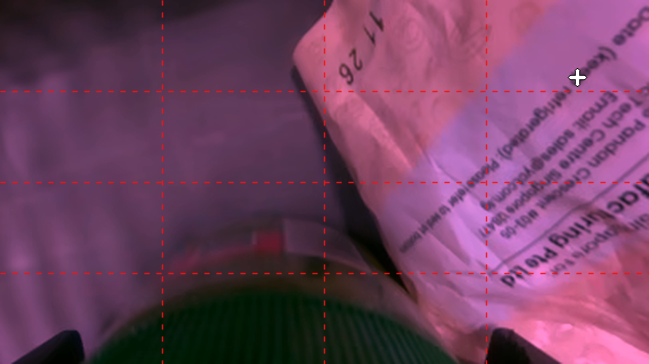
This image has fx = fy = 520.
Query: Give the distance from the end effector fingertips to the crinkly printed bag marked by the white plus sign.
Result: 0.067 metres.
